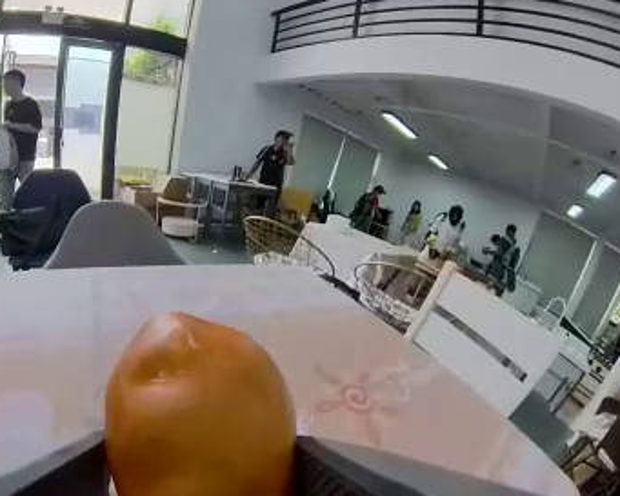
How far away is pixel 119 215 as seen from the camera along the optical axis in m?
0.74

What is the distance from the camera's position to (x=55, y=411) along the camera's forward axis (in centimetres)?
12.7

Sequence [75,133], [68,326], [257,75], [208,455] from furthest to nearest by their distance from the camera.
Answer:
[257,75] → [75,133] → [68,326] → [208,455]

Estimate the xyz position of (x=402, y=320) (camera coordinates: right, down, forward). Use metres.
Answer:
(0.446, 0.324, 1.313)

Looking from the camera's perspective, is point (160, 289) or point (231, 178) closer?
point (160, 289)

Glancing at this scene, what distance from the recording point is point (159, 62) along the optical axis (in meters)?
3.38

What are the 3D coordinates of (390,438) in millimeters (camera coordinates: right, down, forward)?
(97, 190, 256)

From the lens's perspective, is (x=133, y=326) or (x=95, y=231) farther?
(x=95, y=231)

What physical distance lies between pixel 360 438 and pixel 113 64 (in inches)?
180.71

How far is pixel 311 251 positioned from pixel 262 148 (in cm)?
350.9

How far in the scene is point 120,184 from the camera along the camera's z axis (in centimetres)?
332.1

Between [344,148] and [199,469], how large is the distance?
677.0 cm

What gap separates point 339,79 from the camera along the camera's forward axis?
142.53 inches

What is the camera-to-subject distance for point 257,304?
433 mm

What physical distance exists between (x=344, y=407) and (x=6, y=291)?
18.33 inches

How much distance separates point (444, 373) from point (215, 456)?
480 millimetres

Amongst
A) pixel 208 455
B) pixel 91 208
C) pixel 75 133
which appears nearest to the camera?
pixel 208 455

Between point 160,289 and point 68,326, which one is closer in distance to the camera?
point 68,326

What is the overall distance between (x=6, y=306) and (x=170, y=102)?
452.6 centimetres

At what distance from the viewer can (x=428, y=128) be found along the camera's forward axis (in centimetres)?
499.9

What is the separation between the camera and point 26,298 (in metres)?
0.22

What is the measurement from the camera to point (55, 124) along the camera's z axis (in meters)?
2.51

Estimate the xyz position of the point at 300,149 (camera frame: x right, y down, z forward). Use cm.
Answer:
(-11.6, -192.3, 553.5)
